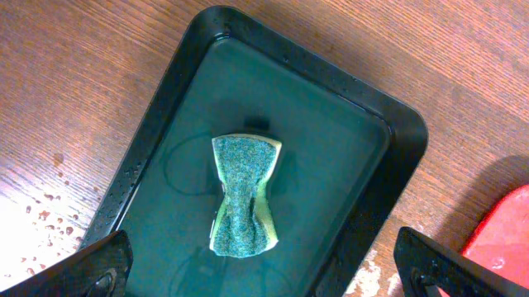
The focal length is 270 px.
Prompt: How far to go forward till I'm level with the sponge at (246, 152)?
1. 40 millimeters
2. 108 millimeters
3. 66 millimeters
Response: 2

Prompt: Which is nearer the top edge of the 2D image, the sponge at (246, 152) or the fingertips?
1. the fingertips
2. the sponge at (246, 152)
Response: 2

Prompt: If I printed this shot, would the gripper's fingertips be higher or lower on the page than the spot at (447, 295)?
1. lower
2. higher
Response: 2

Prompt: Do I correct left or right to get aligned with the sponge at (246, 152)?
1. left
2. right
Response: 1

